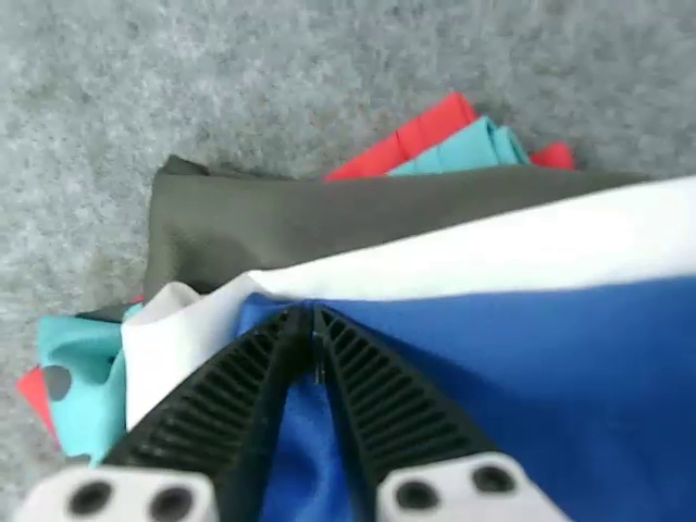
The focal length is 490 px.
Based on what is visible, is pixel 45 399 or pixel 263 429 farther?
pixel 45 399

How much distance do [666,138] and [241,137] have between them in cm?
11.5

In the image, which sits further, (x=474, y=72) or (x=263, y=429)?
(x=474, y=72)

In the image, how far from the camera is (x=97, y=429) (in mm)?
124

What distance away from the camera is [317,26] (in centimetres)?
13.2

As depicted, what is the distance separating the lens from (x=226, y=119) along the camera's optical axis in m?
0.139

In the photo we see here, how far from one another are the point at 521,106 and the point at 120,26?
0.111m

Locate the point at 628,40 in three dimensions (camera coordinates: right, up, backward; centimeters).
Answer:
(7.4, 5.5, -12.8)

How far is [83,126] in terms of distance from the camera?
0.466 feet

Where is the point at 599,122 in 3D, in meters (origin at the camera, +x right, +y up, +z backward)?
(0.069, 0.035, -0.132)

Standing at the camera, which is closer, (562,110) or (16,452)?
(562,110)

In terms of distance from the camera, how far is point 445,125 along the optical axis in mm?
127

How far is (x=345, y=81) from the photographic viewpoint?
0.134m

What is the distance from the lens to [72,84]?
0.140 m

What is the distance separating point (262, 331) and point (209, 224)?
3.1 centimetres

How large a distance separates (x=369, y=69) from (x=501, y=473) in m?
0.102

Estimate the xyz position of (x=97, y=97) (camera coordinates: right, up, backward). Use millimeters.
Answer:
(-69, 44, -140)

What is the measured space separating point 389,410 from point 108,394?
7.3cm

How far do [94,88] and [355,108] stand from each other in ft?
0.241

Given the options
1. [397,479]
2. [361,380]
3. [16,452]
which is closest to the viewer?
[397,479]

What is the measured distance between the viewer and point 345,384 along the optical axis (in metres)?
0.099

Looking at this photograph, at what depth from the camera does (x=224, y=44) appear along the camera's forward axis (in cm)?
13.5

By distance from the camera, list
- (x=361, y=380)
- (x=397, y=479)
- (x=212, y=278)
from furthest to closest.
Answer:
(x=212, y=278) > (x=361, y=380) > (x=397, y=479)
